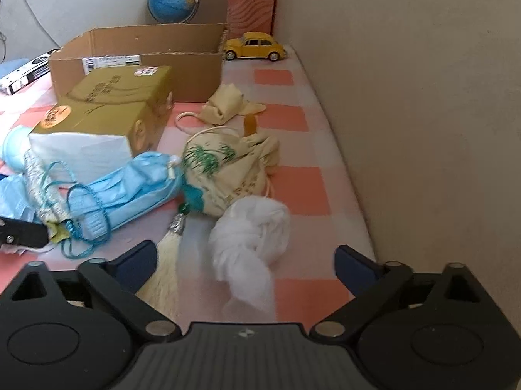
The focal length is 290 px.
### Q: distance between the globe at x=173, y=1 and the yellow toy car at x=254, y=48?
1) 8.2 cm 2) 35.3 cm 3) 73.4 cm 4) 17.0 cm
3

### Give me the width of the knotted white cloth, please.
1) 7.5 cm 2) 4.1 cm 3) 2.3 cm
2

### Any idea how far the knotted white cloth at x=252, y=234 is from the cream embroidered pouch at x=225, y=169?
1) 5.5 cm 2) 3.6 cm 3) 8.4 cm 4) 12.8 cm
1

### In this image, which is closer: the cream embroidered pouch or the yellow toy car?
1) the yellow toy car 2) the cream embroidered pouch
2

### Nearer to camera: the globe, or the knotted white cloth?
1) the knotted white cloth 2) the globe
1

